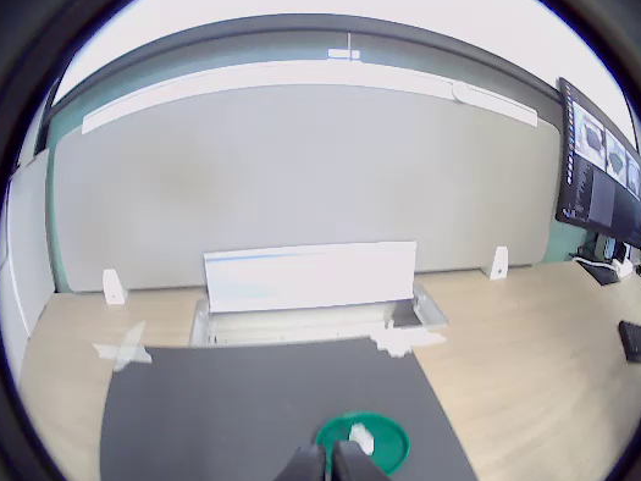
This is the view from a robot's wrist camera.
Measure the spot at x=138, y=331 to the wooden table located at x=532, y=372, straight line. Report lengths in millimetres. They're about 549 mm apart.
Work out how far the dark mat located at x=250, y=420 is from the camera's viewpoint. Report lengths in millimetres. Looks like 294 mm.
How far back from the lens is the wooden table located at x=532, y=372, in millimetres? Depth: 334 mm.
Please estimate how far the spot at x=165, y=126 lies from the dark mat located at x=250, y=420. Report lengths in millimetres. Around 377 mm, point to point.
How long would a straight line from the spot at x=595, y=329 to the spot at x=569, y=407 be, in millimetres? I'd say 241 mm.
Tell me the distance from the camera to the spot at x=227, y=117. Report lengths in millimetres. Close to 400 mm.
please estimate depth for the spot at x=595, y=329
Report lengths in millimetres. Somewhere near 394 mm.
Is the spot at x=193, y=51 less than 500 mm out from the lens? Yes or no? yes
